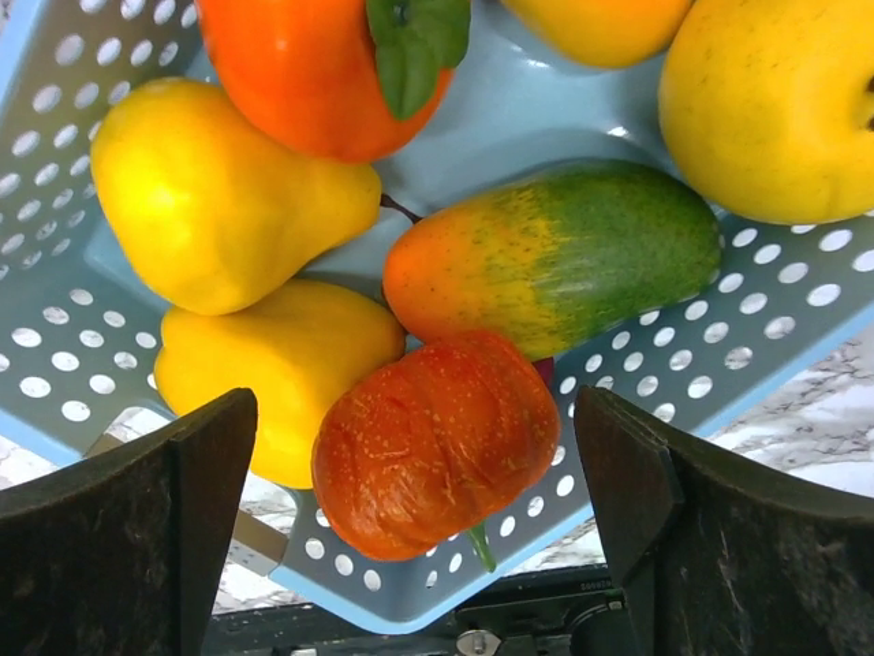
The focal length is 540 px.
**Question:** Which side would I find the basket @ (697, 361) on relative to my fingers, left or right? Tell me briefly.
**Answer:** Right.

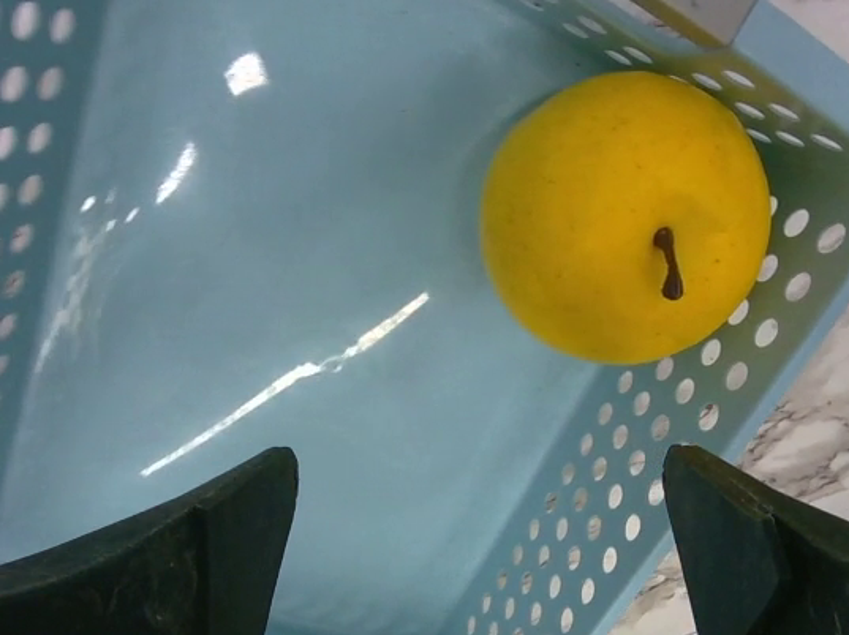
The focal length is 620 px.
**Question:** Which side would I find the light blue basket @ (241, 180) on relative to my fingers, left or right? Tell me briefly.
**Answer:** Left.

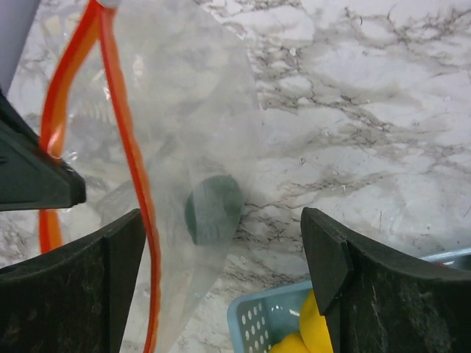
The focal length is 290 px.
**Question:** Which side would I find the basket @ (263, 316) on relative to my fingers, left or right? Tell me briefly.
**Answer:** Right.

